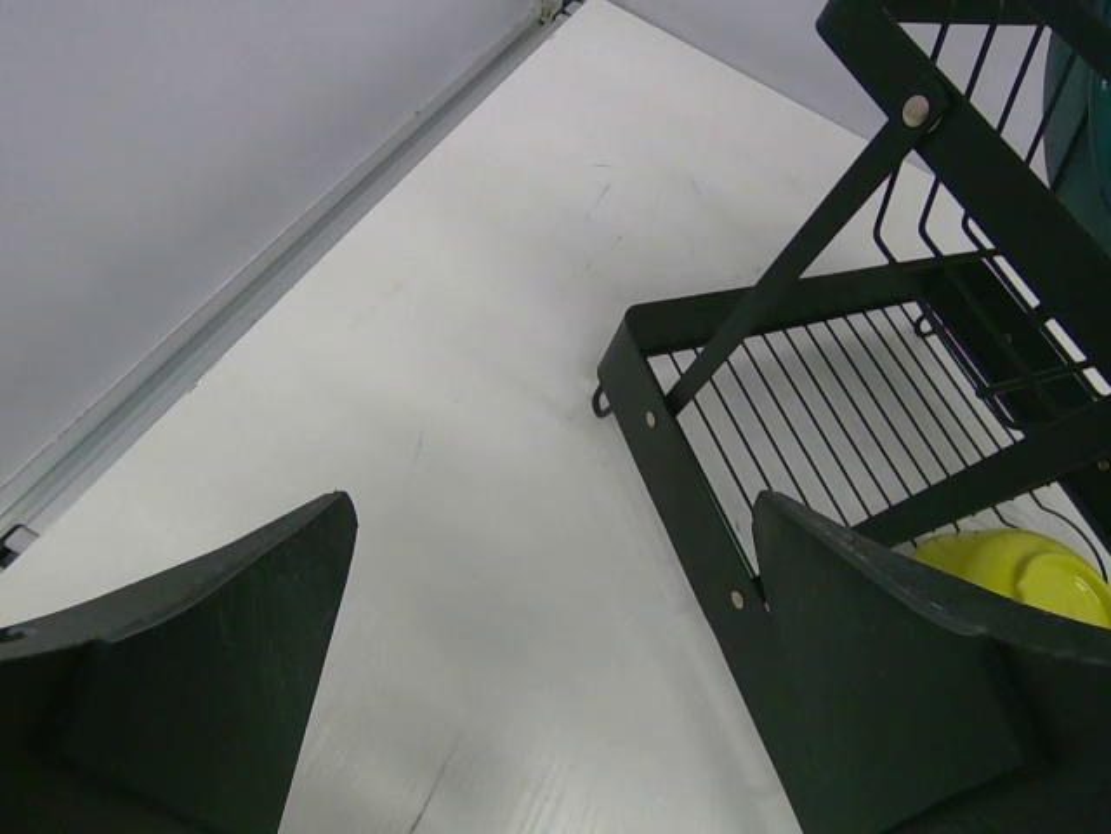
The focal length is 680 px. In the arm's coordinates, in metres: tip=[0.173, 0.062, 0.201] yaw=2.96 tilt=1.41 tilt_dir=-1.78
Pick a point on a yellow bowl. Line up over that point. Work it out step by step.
Yellow bowl: at (1032, 569)
Going straight down, the gripper lands at: (467, 671)
Error right in the picture ≈ 0.264 m
Error up in the picture ≈ 0.045 m
Picture right, in the arm's axes = (cos(yaw), sin(yaw)) = (cos(2.96), sin(2.96)) = (-0.984, 0.181)
Picture up, in the arm's axes = (-sin(yaw), cos(yaw)) = (-0.181, -0.984)
Move = error right × picture right + error up × picture up = 0.264 × (-0.984, 0.181) + 0.045 × (-0.181, -0.984) = (-0.268, 0.004) m
Goal = tip + move = (0.173, 0.062) + (-0.268, 0.004) = (-0.095, 0.066) m
Distance to move = √((-0.268)² + 0.004²) = 0.268 m
Already lined up (within 0.02 m)? 0.268 ≥ 0.02, so no
